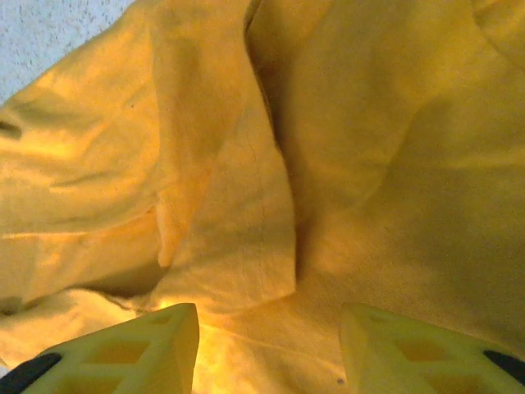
> In the approach direction, what's the distance between the fingertips and the cloth near x=268, y=163 (centimeters)? Digits only.
5.7
> Which way should you move, and how far in each direction, so you point directly at the cloth near x=268, y=163 (centimeters)?
0.0 right, then 2.7 up
